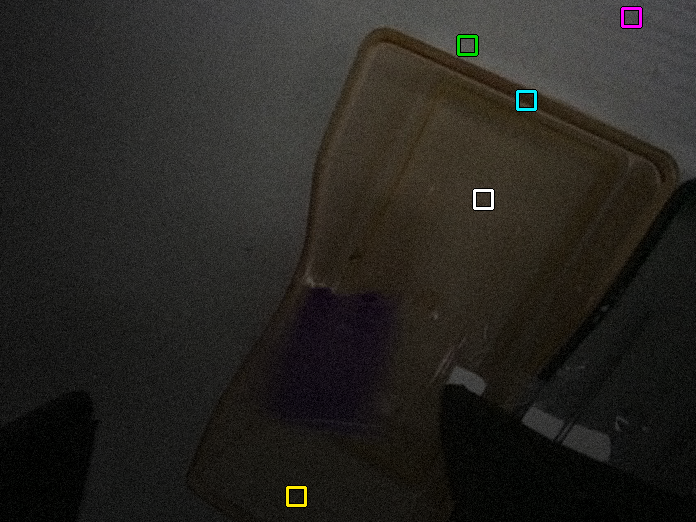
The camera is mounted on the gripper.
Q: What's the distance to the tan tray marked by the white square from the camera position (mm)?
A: 227 mm
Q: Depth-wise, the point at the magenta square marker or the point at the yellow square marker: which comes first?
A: The point at the magenta square marker
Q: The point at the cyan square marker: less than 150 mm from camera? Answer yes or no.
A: No
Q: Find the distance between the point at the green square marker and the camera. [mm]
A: 219 mm
